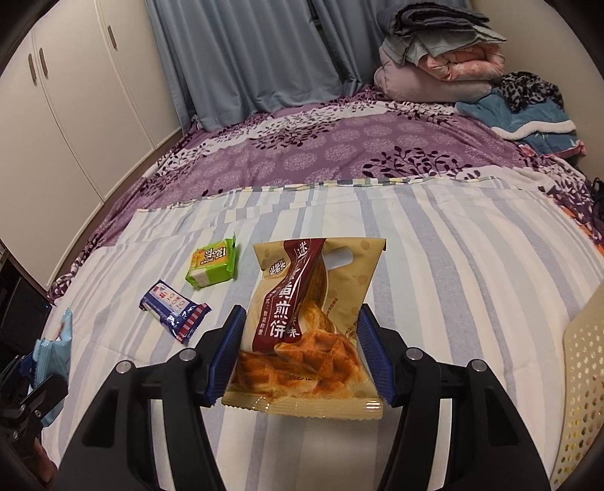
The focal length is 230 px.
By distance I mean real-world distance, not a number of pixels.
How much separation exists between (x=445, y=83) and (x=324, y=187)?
2.760 feet

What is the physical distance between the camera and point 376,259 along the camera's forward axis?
11.4cm

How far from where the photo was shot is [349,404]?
0.267 ft

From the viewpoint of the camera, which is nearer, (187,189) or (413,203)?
(413,203)

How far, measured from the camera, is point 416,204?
31.3 cm

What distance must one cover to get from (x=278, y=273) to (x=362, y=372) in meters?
0.062

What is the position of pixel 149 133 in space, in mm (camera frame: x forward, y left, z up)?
(915, 793, 607)

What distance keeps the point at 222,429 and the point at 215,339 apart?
141 mm

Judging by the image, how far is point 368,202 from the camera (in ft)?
1.132

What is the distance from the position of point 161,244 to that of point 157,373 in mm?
435

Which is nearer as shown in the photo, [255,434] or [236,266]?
[255,434]

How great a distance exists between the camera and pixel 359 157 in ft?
1.873

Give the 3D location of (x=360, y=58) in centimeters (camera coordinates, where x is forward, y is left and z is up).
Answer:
(91.0, -32.1, 102.6)

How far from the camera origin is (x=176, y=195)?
695mm

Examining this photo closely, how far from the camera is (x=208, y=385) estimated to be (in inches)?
2.43

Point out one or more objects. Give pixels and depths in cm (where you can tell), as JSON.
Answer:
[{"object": "tan waffle snack pack", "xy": [313, 287], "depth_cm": 10.6}, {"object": "cream perforated basket", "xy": [581, 378]}, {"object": "green biscuit pack", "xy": [213, 263], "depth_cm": 27.9}]

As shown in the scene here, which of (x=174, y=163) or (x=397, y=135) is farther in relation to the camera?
(x=174, y=163)

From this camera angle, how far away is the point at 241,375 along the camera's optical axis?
3.90 inches
